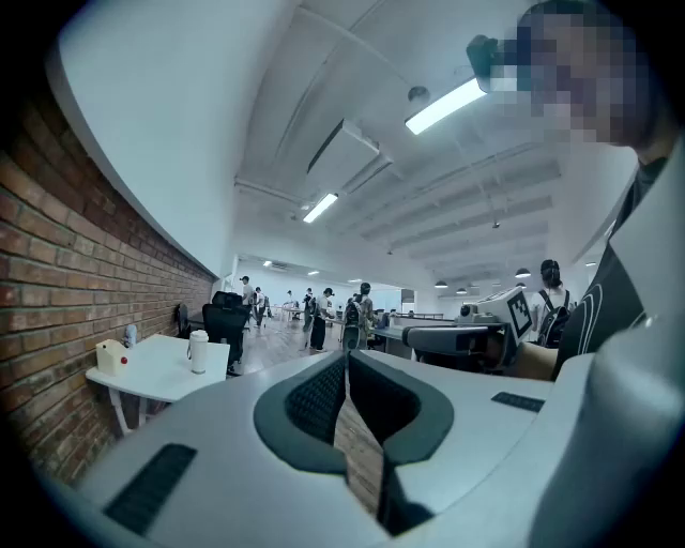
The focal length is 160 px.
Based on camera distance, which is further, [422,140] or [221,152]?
[422,140]

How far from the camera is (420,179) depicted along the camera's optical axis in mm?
2461

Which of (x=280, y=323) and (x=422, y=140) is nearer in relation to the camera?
(x=422, y=140)

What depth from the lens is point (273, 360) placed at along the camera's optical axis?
258.5 centimetres

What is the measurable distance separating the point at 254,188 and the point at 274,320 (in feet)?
13.253

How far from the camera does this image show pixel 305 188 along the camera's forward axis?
2626 mm

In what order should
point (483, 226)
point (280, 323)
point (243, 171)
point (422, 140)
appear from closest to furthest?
point (422, 140)
point (243, 171)
point (483, 226)
point (280, 323)

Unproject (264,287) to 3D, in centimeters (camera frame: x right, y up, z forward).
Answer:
(-233.6, -43.6, 455.5)

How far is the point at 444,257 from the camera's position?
463.1 cm

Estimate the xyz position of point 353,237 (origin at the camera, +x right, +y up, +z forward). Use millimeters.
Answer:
(324, 1085, 4810)

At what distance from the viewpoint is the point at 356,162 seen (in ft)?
5.589

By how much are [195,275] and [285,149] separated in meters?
2.094

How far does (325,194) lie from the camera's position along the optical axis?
2.379 metres

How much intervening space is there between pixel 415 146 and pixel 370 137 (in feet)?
2.715

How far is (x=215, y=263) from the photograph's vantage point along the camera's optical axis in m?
2.227

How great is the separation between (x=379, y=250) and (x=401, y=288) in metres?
1.473

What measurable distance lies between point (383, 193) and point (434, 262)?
3344mm

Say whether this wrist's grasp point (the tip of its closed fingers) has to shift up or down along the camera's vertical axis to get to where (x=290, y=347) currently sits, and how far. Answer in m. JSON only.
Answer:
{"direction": "down", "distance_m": 1.690}

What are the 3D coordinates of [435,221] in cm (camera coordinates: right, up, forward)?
(223.9, 126.5, 353.0)

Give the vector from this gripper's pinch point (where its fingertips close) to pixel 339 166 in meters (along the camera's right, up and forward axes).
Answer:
(-0.047, 1.369, 1.674)

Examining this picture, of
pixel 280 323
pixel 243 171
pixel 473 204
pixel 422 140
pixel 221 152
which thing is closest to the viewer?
pixel 221 152

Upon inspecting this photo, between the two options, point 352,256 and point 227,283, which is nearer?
point 227,283

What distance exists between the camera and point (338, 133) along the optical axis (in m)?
1.324

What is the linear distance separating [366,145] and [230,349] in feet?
8.818

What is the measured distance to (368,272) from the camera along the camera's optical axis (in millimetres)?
4939

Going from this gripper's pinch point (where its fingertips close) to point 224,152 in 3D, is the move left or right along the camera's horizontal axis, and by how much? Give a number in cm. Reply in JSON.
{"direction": "left", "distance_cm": 111.8}

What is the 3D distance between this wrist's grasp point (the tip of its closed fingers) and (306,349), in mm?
3898
